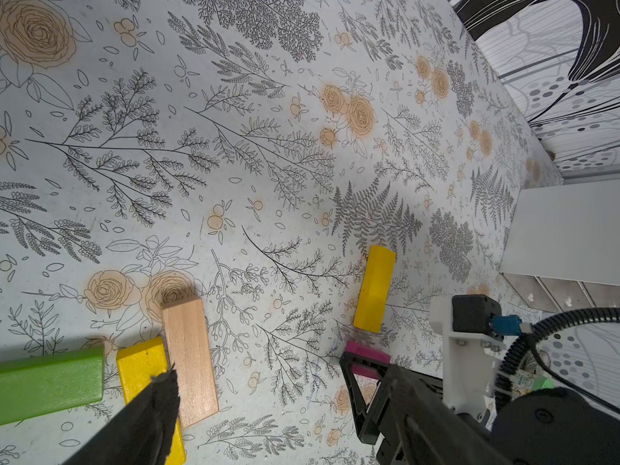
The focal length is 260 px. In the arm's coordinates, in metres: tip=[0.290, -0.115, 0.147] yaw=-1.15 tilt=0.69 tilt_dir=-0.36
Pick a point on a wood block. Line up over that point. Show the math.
Wood block: pixel (183, 315)
Going straight down, the gripper lands at: (198, 304)
Gap right in the picture ≈ -0.012 m
Gap up in the picture ≈ -0.007 m
Picture right, in the arm's axes = (cos(yaw), sin(yaw)) = (cos(-1.15), sin(-1.15)) = (0.408, -0.913)
Picture up, in the arm's axes = (-sin(yaw), cos(yaw)) = (0.913, 0.408)
Move = gap right × picture right + gap up × picture up = -0.012 × (0.408, -0.913) + (-0.007) × (0.913, 0.408) = (-0.011, 0.008) m
Target = tip + move = (0.290, -0.115) + (-0.011, 0.008) = (0.279, -0.107) m
Distance to move = √((-0.011)² + 0.008²) = 0.014 m
Lined up to begin with (within 0.02 m)? 0.014 < 0.02, so yes
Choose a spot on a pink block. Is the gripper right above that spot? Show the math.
Pink block: pixel (358, 349)
Going straight down, the gripper lands at: (198, 304)
Gap right in the picture ≈ 0.178 m
Gap up in the picture ≈ -0.073 m
Picture right, in the arm's axes = (cos(yaw), sin(yaw)) = (cos(-1.15), sin(-1.15)) = (0.408, -0.913)
Picture up, in the arm's axes = (-sin(yaw), cos(yaw)) = (0.913, 0.408)
Move = gap right × picture right + gap up × picture up = 0.178 × (0.408, -0.913) + (-0.073) × (0.913, 0.408) = (0.006, -0.192) m
Target = tip + move = (0.290, -0.115) + (0.006, -0.192) = (0.296, -0.307) m
Distance to move = √(0.006² + (-0.192)²) = 0.192 m
Lined up (within 0.02 m)? 0.192 ≥ 0.02, so no
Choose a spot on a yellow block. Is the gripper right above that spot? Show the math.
Yellow block: pixel (381, 259)
Going straight down, the gripper lands at: (198, 304)
Gap right in the picture ≈ 0.205 m
Gap up in the picture ≈ 0.022 m
Picture right, in the arm's axes = (cos(yaw), sin(yaw)) = (cos(-1.15), sin(-1.15)) = (0.408, -0.913)
Picture up, in the arm's axes = (-sin(yaw), cos(yaw)) = (0.913, 0.408)
Move = gap right × picture right + gap up × picture up = 0.205 × (0.408, -0.913) + 0.022 × (0.913, 0.408) = (0.104, -0.178) m
Target = tip + move = (0.290, -0.115) + (0.104, -0.178) = (0.394, -0.293) m
Distance to move = √(0.104² + (-0.178)²) = 0.206 m
Lined up (within 0.02 m)? 0.206 ≥ 0.02, so no
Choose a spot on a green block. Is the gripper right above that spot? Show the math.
Green block: pixel (20, 390)
Going straight down, the gripper lands at: (198, 304)
Gap right in the picture ≈ -0.105 m
Gap up in the picture ≈ -0.035 m
Picture right, in the arm's axes = (cos(yaw), sin(yaw)) = (cos(-1.15), sin(-1.15)) = (0.408, -0.913)
Picture up, in the arm's axes = (-sin(yaw), cos(yaw)) = (0.913, 0.408)
Move = gap right × picture right + gap up × picture up = -0.105 × (0.408, -0.913) + (-0.035) × (0.913, 0.408) = (-0.075, 0.082) m
Target = tip + move = (0.290, -0.115) + (-0.075, 0.082) = (0.215, -0.033) m
Distance to move = √((-0.075)² + 0.082²) = 0.111 m
Lined up (within 0.02 m)? 0.111 ≥ 0.02, so no
